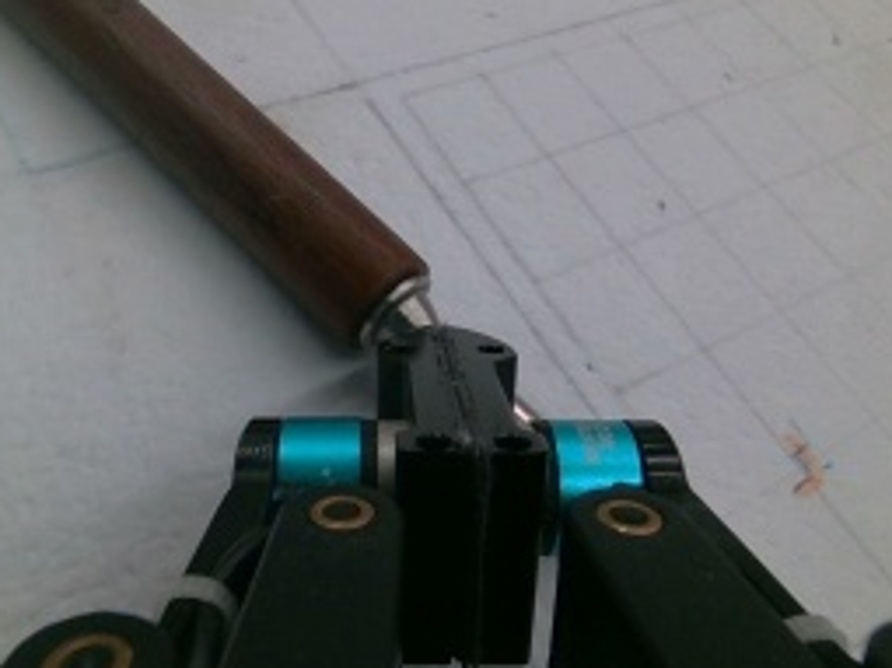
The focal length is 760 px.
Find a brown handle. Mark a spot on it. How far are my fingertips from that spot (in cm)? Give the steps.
Where the fingertips would meet: pixel (432, 407), depth ≈ 11.4 cm
Brown handle: pixel (337, 260), depth ≈ 9.8 cm
Ahead = object depth − fingertip depth = 9.8 − 11.4 = -1.6 cm
Right of the fingertips ≈ -1.3 cm
Down from the fingertips ≈ -2.0 cm
Distance = √(ahead² + right² + down²) = √((-1.6)² + (-1.3)² + (-2.0)²) = 2.9 cm
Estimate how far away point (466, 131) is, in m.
0.149
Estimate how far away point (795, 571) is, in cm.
11.2
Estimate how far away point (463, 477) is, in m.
0.074
